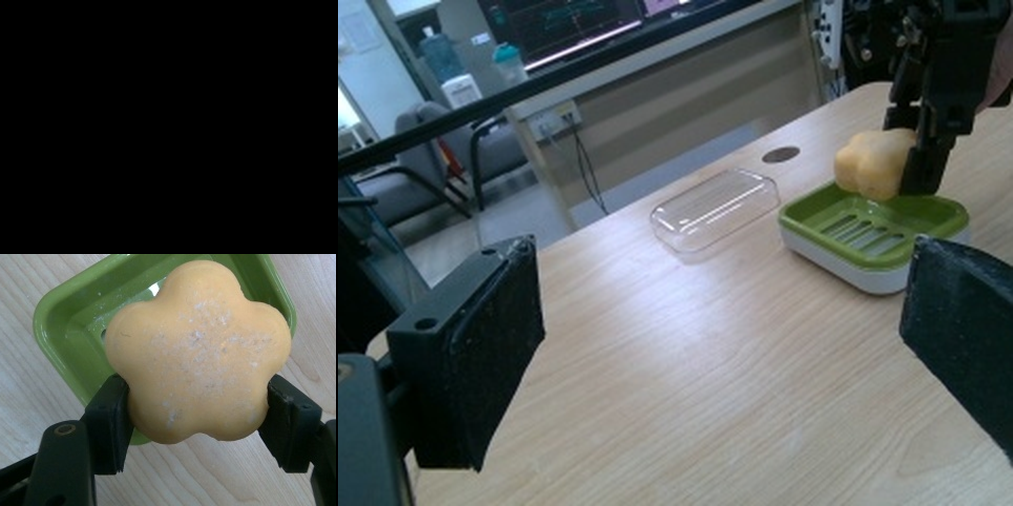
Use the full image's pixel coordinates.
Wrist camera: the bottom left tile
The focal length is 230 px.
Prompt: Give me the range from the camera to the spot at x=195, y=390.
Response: 7.1 centimetres

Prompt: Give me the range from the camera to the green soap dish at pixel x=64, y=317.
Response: 11.5 centimetres

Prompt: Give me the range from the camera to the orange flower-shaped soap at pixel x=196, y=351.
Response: 6.7 centimetres

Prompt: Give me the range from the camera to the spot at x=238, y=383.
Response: 7.1 centimetres

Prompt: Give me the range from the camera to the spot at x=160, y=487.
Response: 16.3 centimetres

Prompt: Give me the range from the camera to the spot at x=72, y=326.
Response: 12.3 centimetres

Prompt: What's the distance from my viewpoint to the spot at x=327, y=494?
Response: 6.1 centimetres

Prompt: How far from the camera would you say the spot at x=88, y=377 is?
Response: 11.9 centimetres

